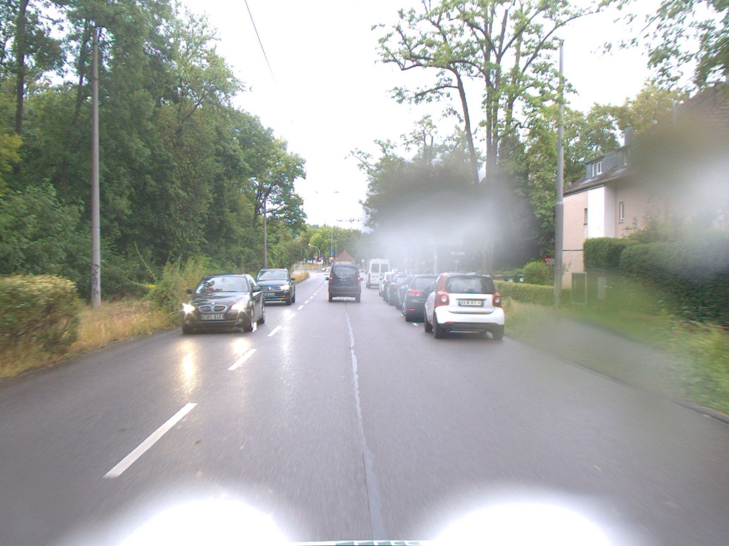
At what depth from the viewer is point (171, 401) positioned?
8574 millimetres

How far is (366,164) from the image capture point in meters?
60.1

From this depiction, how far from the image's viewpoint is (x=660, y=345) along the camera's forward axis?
12.2 meters

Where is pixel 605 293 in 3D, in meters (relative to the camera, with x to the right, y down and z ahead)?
(7.86, 0.64, 24.12)

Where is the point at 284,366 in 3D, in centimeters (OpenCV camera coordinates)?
(-127, 143, 1173)

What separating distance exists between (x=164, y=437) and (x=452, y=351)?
829 cm

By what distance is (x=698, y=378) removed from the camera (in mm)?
9462

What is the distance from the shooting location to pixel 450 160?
52.9 m

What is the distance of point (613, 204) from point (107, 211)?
87.1 ft

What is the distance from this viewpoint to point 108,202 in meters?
36.2

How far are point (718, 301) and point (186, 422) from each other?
46.0ft

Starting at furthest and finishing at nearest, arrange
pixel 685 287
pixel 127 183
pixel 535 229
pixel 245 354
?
pixel 535 229, pixel 127 183, pixel 685 287, pixel 245 354

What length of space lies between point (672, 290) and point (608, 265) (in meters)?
6.26

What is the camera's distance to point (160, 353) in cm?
1380

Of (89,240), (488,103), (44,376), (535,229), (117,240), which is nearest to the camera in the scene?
(44,376)

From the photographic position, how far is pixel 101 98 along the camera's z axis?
34.6 metres

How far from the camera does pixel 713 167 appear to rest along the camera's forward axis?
14261 mm

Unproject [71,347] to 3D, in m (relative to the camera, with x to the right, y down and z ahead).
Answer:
(-5.52, 1.35, 13.82)

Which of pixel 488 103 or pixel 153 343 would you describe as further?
pixel 488 103

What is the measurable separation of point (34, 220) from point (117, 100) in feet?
42.0

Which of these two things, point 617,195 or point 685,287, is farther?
point 617,195

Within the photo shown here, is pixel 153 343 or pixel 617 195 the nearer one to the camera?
pixel 153 343

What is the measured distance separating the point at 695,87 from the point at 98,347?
13464 millimetres
